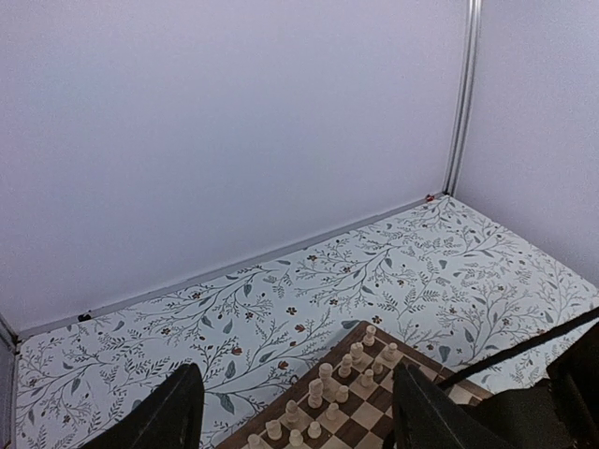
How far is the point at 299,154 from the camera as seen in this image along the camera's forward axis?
0.605 meters

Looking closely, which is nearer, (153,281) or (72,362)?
(72,362)

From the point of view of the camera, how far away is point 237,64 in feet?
1.517

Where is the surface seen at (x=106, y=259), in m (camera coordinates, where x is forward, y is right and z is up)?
(0.495, -0.338, -0.070)

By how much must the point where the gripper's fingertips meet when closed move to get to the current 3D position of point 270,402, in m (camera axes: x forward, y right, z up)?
(0.282, -0.036, -0.191)

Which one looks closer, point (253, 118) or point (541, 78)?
point (253, 118)

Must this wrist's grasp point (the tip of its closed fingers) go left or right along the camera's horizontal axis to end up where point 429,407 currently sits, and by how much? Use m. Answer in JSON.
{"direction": "right", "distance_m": 0.033}

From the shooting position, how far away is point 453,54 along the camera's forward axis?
26.93 inches

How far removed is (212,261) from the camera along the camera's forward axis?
24.28 inches

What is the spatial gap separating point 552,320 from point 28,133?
0.937m

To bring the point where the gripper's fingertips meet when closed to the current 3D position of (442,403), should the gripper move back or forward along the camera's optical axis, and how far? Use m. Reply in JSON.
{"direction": "back", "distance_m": 0.027}

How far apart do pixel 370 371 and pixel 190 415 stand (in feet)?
1.087

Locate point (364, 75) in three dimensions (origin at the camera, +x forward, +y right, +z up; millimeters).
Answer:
(589, 136, 292)

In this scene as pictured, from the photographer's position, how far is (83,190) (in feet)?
1.396

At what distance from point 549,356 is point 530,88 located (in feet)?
2.000

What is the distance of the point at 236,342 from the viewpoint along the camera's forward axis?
0.461m

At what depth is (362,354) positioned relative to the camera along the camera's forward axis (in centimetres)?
41.2

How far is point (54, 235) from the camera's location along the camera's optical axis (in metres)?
0.424

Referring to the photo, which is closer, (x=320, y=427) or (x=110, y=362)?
(x=320, y=427)

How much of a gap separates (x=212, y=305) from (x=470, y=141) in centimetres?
80.0

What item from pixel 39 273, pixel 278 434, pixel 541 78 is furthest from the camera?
pixel 541 78

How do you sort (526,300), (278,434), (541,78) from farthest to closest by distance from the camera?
(541,78)
(526,300)
(278,434)

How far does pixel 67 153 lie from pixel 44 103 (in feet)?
0.284

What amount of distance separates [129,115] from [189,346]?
14.34 inches

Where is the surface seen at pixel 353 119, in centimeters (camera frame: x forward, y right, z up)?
(62.7, 11.6, 20.7)

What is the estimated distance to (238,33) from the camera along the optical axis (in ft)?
1.436

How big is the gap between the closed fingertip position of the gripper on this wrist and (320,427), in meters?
0.301
